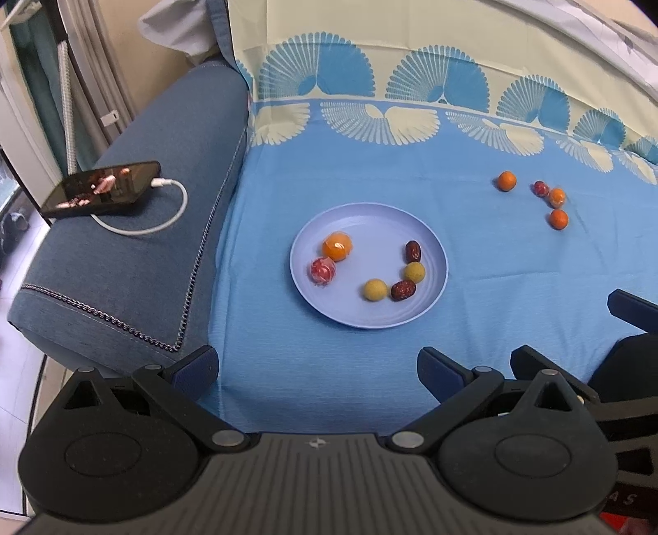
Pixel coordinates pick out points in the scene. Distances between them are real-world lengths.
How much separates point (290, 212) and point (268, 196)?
0.056 metres

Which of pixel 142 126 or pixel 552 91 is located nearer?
pixel 142 126

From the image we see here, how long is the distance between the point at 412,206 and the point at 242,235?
26.6 centimetres

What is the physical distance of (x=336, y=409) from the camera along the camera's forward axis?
295mm

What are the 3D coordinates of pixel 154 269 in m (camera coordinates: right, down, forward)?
(-0.166, -0.005, 0.277)

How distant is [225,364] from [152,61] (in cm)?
96.4

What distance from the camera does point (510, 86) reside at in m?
0.557

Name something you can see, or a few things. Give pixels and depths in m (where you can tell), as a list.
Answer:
- white charging cable [184, 201]
- pale blue plate [428, 231]: 0.397 m
- phone [101, 189]: 0.267 m
- wrapped red fruit [323, 270]: 0.367 m
- small red fruit [541, 189]: 0.457 m

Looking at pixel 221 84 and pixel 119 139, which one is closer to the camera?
pixel 119 139

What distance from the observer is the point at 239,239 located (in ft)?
1.415

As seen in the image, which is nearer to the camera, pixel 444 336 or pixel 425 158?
pixel 444 336

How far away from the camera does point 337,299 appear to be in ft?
1.202

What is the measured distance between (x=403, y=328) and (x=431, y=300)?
47mm

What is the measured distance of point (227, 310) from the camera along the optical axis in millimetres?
357

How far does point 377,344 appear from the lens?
33.2 cm

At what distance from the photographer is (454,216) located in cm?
44.7

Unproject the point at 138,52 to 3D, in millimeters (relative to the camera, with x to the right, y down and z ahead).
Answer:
(-579, -711, 652)

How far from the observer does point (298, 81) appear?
1.921ft
